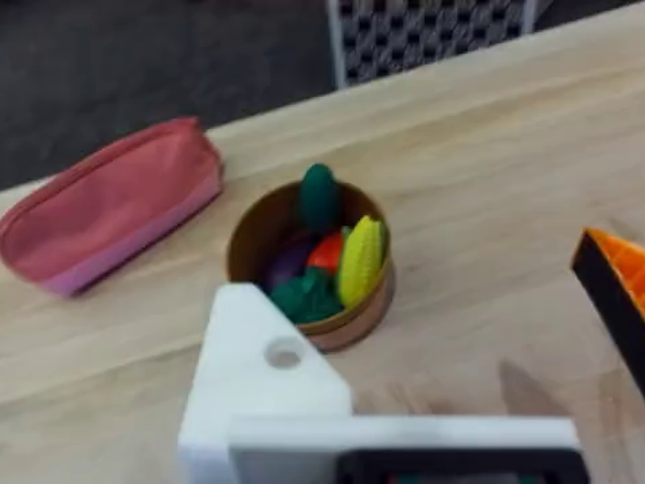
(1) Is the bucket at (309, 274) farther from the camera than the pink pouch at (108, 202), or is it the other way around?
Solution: The pink pouch
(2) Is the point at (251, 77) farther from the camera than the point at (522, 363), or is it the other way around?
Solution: The point at (251, 77)
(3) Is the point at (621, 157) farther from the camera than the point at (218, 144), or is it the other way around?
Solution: The point at (218, 144)
